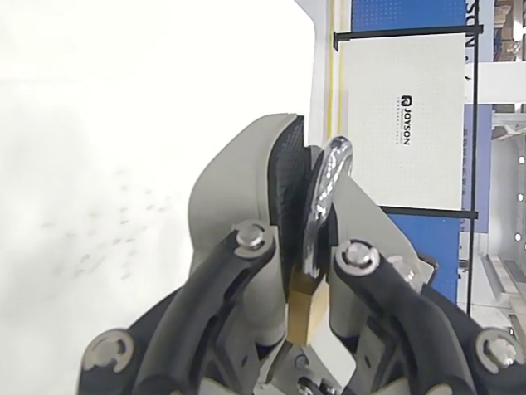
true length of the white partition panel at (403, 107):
1.346 meters.
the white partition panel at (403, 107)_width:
0.939 meters.
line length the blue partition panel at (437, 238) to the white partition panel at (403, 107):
1.044 meters.
